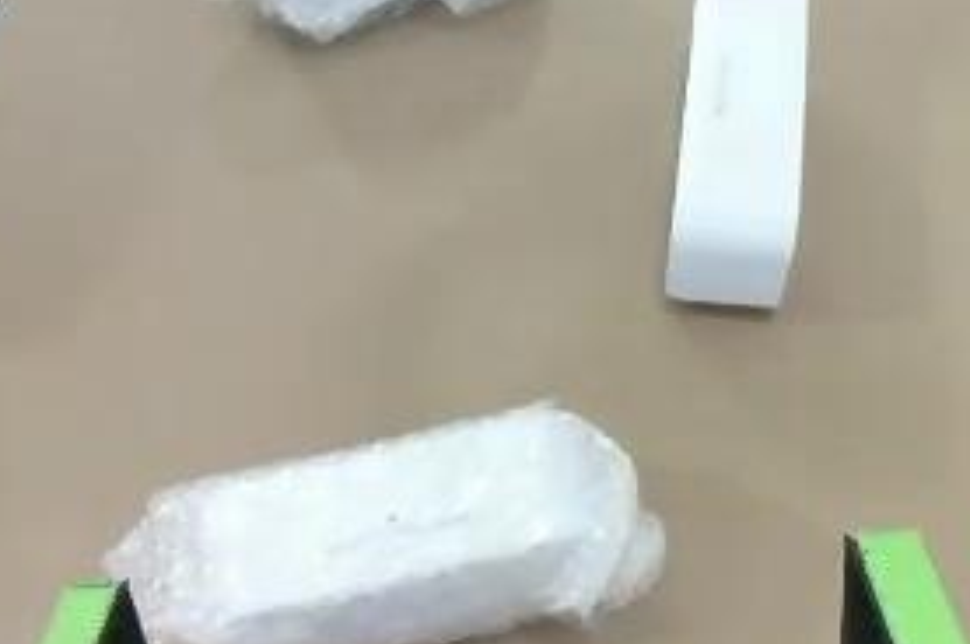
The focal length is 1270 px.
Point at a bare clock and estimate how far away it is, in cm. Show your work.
Location: (740, 131)
Opposite edges: (682, 137), (804, 150)
Apparent size = √((804 - 682)² + (150 - 137)²) = 123 px
True size ≈ 4.7 cm
Depth = focal length · true size / apparent size = 1270 · 4.7 / 123 = 48.5 cm
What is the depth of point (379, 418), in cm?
51.1
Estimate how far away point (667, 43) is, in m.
0.599
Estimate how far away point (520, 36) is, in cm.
60.8
